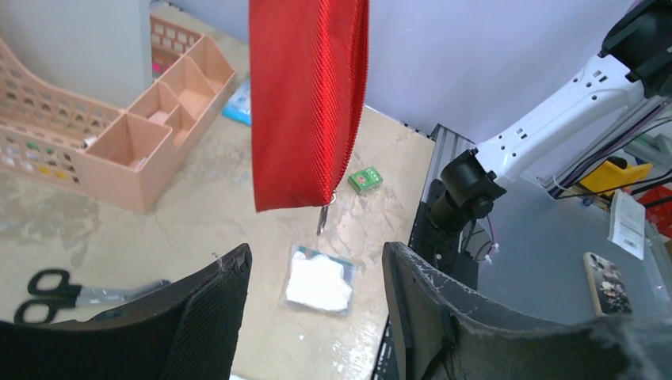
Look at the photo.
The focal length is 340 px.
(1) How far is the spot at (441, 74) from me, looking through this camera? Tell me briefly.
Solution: Close to 29 inches.
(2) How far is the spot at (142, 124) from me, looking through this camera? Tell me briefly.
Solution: Close to 17 inches.
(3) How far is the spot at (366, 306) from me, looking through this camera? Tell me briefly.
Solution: Close to 18 inches.
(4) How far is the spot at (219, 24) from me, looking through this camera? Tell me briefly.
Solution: Close to 33 inches.
